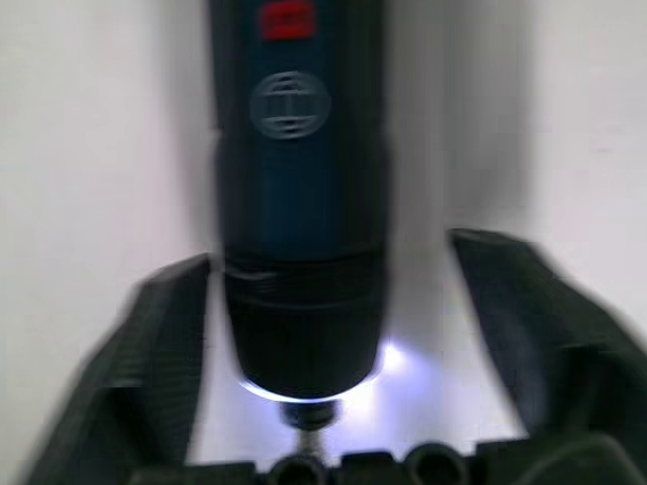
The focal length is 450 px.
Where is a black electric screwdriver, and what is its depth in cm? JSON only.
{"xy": [301, 164], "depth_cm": 9.0}
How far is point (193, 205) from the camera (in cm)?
13.4
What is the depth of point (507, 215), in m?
0.109
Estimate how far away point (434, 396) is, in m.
0.118
